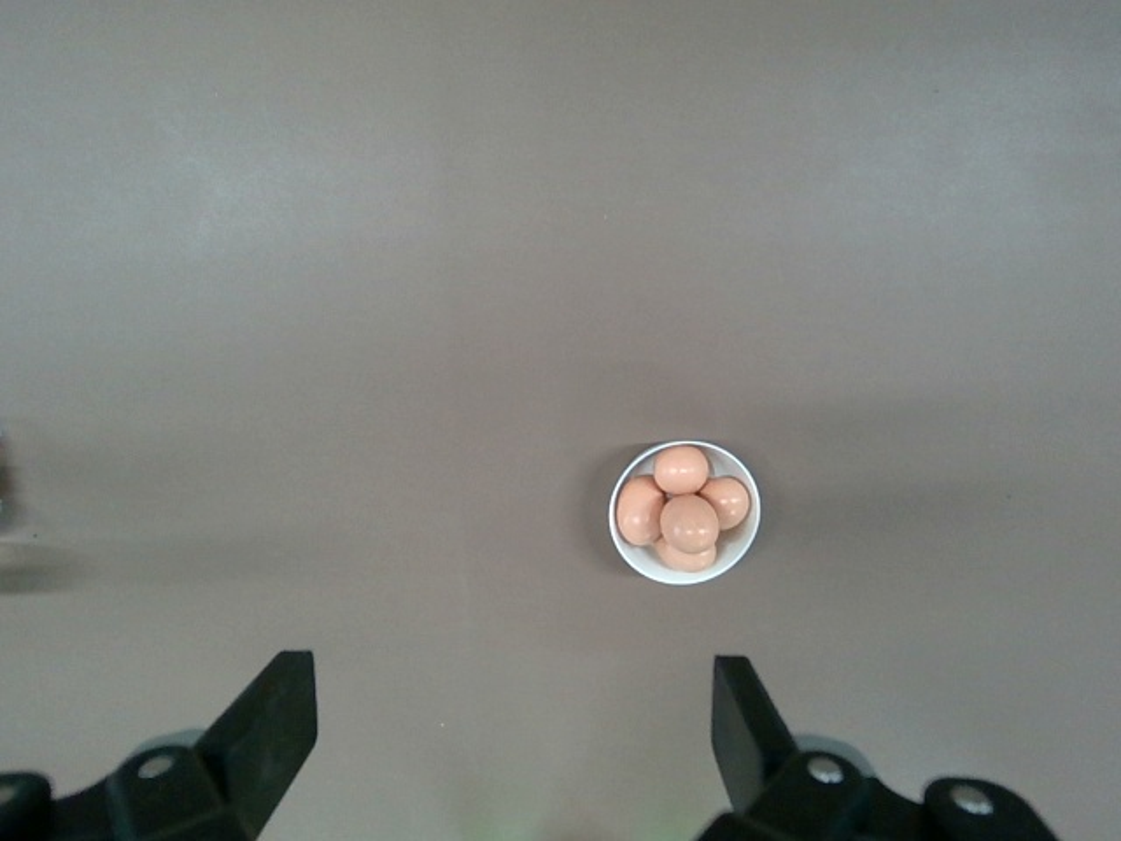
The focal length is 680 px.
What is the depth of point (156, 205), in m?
0.518
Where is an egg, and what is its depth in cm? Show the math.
Pixel: (640, 503)
Endpoints: (641, 475), (641, 545)
Size in pixels = 545 - 475 = 70 px
Real size: about 5.5 cm
Distance = focal length * real size / size in pixels = 680 * 5.5 / 70 = 53.4 cm
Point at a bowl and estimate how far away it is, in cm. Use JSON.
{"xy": [733, 544], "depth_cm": 54.0}
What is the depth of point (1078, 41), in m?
0.499
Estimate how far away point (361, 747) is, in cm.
62.2
